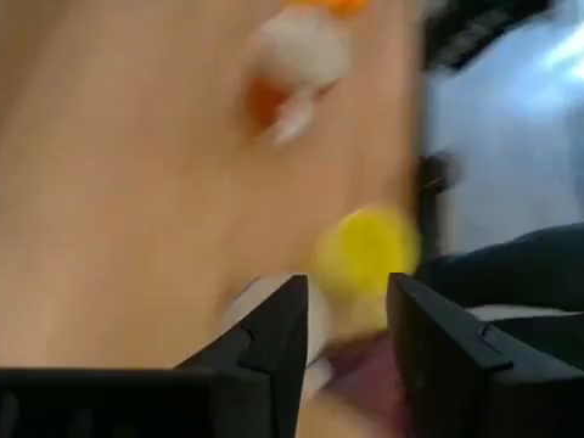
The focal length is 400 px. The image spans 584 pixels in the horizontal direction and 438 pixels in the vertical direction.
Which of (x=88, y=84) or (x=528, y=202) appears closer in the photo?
(x=88, y=84)

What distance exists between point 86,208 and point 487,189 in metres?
1.805

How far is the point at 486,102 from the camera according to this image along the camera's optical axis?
6.559 ft

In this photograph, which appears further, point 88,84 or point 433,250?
point 433,250

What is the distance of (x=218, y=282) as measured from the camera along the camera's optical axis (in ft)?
1.413

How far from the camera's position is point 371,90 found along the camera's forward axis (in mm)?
597

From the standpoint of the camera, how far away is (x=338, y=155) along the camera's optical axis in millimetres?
540

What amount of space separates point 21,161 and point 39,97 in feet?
0.245

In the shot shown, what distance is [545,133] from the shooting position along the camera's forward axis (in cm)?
211.2

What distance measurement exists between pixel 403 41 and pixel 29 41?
532mm

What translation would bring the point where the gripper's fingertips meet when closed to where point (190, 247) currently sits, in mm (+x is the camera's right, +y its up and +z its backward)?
(-123, -11, -322)

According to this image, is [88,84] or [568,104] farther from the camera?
[568,104]

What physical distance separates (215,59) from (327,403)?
1.453 ft

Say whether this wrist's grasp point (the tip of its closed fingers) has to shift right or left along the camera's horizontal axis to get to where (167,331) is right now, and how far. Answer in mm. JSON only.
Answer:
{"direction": "left", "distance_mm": 139}

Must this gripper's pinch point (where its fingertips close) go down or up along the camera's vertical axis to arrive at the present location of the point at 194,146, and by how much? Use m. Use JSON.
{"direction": "up", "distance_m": 0.105}

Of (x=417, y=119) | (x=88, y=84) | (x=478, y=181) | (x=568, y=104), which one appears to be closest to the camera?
(x=88, y=84)

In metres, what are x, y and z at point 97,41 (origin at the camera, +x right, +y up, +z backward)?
(-0.226, 0.206, -0.464)

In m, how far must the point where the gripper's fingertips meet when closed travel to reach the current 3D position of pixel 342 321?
0.372

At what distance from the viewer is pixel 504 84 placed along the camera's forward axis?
210.1 centimetres

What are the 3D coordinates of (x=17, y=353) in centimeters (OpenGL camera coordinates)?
(-24.3, -11.9, -35.1)

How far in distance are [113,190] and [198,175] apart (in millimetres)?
92

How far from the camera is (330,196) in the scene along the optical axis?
1.689 ft

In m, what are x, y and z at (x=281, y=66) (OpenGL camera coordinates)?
(-0.013, 0.190, -0.491)

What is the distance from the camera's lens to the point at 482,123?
1939 millimetres

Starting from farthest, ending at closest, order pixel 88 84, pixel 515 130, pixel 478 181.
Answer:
pixel 515 130
pixel 478 181
pixel 88 84

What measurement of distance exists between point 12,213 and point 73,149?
0.284 ft

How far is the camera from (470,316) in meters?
0.075
